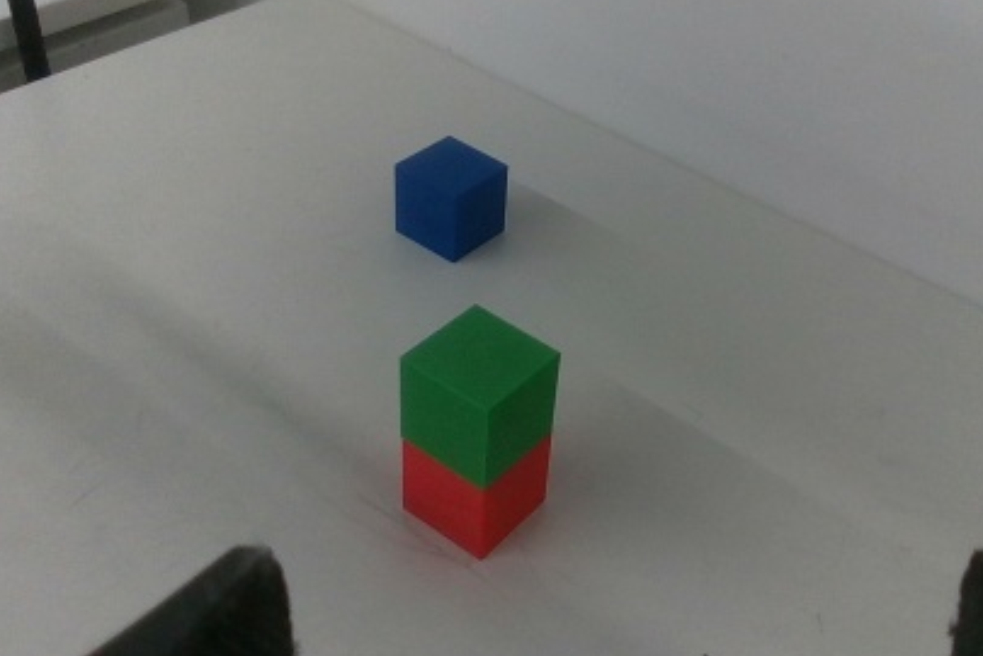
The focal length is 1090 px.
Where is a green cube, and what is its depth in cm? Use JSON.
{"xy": [481, 372], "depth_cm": 47.1}
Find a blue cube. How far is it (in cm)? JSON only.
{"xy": [450, 173], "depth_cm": 67.5}
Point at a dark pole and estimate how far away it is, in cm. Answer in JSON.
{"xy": [40, 71], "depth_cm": 88.7}
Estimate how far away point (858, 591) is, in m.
0.528
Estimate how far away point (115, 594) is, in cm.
48.4
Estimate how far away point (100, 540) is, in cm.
50.5
